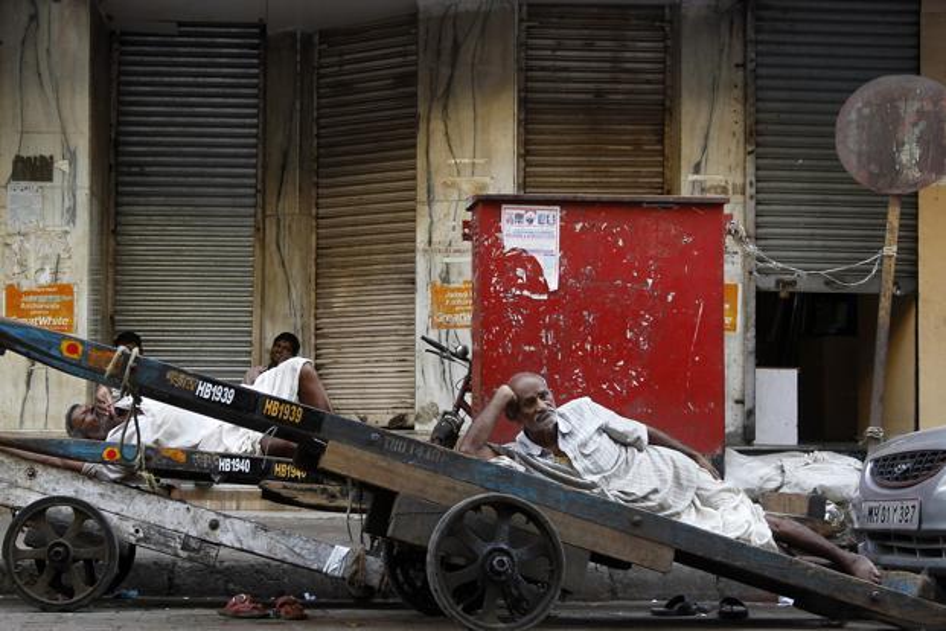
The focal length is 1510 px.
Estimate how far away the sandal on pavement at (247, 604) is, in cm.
677.0
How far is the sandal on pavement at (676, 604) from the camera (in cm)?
742.2
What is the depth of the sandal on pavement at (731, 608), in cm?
708.6
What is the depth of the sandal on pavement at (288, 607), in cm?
682.0
